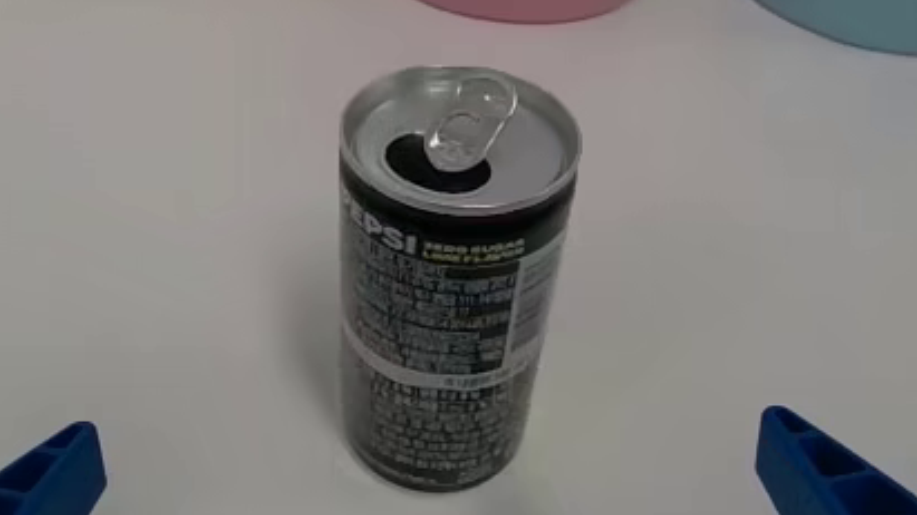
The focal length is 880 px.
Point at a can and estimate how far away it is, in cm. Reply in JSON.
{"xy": [454, 217], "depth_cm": 17.3}
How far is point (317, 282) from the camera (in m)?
0.29
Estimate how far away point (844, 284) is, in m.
0.30
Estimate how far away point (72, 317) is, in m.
0.28
